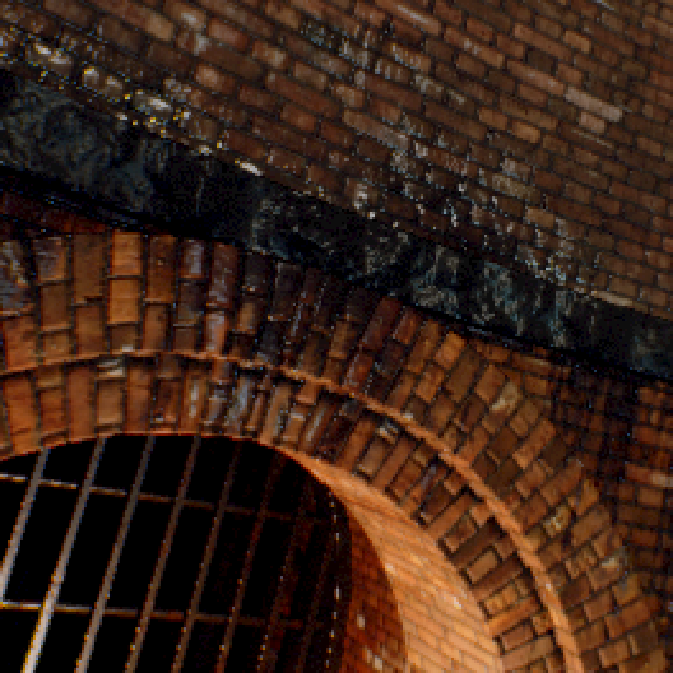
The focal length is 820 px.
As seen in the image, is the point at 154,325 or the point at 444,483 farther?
the point at 444,483

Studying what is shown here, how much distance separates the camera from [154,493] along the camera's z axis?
583cm

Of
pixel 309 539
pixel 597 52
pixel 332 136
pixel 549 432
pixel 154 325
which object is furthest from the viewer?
pixel 309 539

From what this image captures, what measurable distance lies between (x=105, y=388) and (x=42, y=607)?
3.14 metres

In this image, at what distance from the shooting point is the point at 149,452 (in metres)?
5.72

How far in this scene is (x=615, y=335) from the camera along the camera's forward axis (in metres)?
3.64

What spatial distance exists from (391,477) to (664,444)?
1.39m

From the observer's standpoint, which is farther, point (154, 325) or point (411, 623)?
point (411, 623)

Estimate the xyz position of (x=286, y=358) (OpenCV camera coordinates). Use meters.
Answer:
(-0.16, 0.06, 3.08)

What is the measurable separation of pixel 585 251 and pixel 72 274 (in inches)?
88.7

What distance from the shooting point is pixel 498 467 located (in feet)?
11.3

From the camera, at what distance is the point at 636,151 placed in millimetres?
3812

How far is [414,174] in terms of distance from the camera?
3.41 metres

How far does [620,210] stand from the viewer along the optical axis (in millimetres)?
3785

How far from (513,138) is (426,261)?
2.59 feet

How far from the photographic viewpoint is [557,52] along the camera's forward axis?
3.68 metres

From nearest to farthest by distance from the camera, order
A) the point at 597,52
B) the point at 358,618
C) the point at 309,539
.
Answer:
1. the point at 597,52
2. the point at 358,618
3. the point at 309,539

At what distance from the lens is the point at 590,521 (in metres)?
3.55

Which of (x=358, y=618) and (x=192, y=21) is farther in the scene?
(x=358, y=618)

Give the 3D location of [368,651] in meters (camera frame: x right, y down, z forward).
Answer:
(0.28, 2.18, 6.09)

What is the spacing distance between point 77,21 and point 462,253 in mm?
1676

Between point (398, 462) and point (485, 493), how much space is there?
413mm

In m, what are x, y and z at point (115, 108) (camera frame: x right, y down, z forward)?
(-0.73, -0.79, 2.84)
